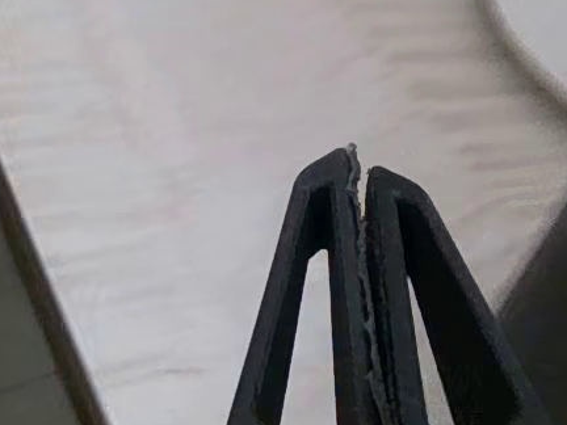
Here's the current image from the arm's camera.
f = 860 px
What depth would a depth sensor at the camera report for pixel (214,213) (metres)? Roughly is fine.
About 0.35 m

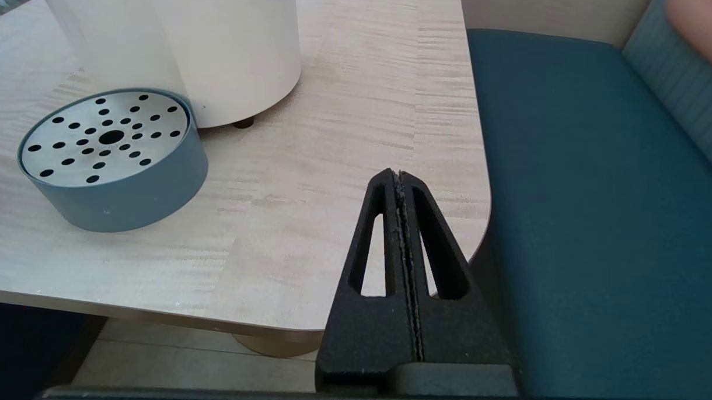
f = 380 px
What depth would a depth sensor at the camera report for the round perforated drip tray @ (112,157) (metres)? Roughly is fine.
About 0.28 m

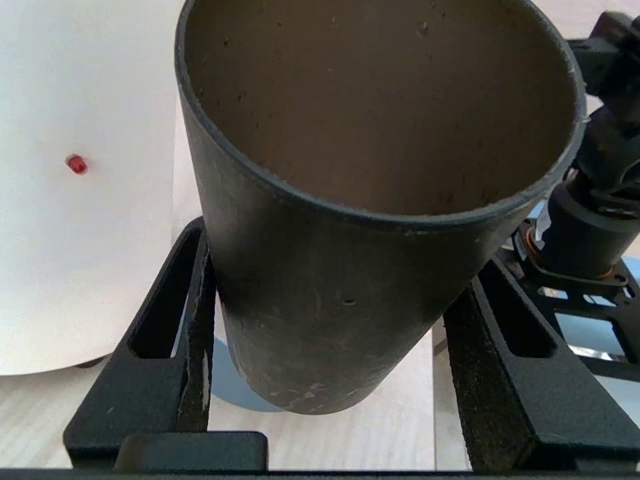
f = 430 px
What depth would a depth sensor at the camera report for pixel (386,87) (metres)? Roughly is fine.
About 0.15 m

